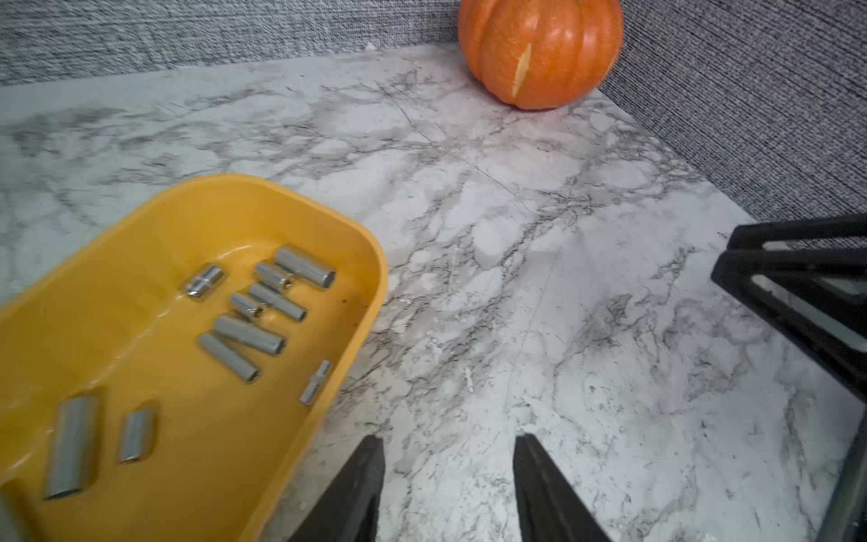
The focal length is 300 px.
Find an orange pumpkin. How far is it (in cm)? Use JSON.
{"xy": [540, 48], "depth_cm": 34.5}
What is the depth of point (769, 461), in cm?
25.1
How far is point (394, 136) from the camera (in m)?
0.352
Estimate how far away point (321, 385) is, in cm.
19.8
